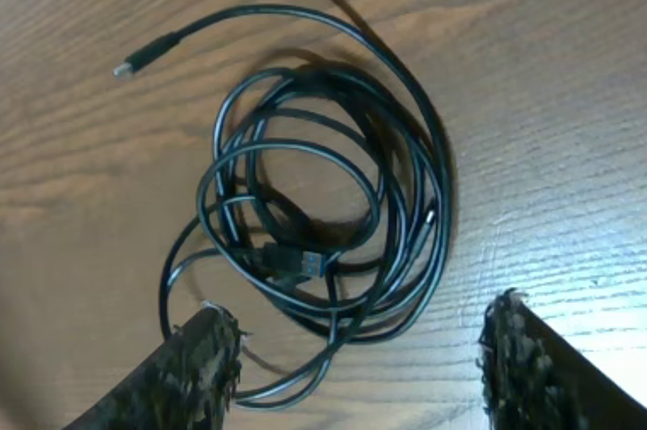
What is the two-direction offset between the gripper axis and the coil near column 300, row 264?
1.0 in left, 4.0 in down

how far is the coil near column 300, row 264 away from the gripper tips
7.8 in

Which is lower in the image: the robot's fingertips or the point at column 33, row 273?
the robot's fingertips

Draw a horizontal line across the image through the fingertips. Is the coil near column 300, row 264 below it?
no

